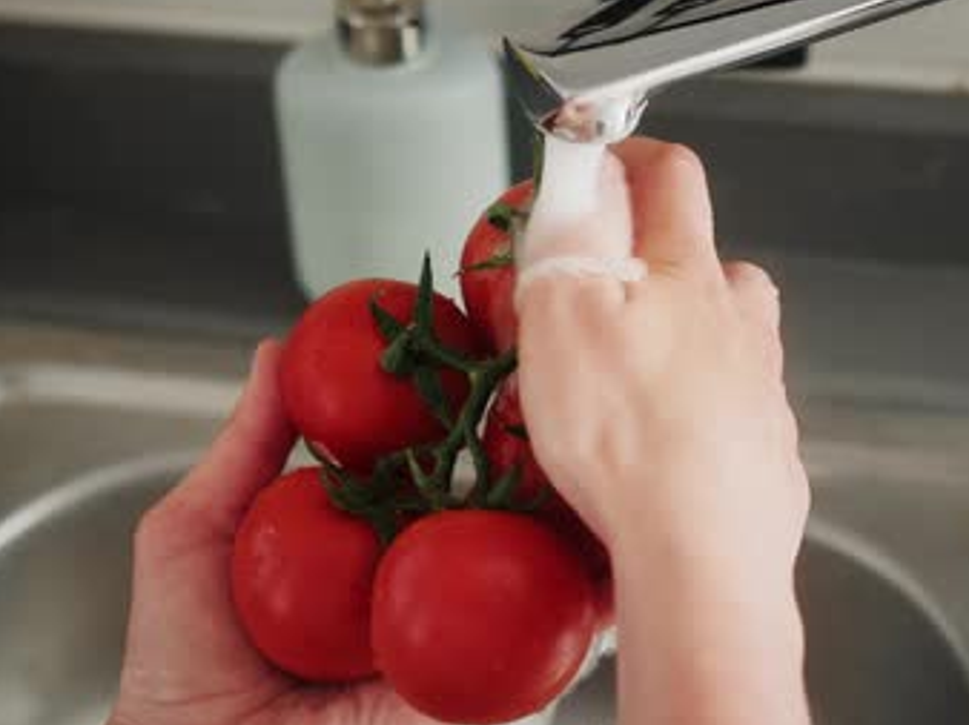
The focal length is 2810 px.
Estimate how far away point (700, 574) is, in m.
0.745
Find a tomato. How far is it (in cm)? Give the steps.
Position in the image: (480, 617)
Endpoints: (374, 623), (594, 608)
Apparent size = sqrt((594 - 374)**2 + (623 - 608)**2) = 221 px
Real size ~ 6.2 cm
Depth = focal length * real size / apparent size = 2810 * 6.2 / 221 = 78.8 cm
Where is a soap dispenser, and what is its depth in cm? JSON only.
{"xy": [385, 121], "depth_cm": 105.5}
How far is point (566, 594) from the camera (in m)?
0.797
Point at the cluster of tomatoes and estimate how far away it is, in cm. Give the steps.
Position in the image: (422, 505)
Endpoints: (405, 282), (440, 717)
Apparent size = sqrt((440 - 405)**2 + (717 - 282)**2) = 436 px
Real size ~ 12.9 cm
Depth = focal length * real size / apparent size = 2810 * 12.9 / 436 = 83.1 cm
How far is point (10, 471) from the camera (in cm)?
107.8
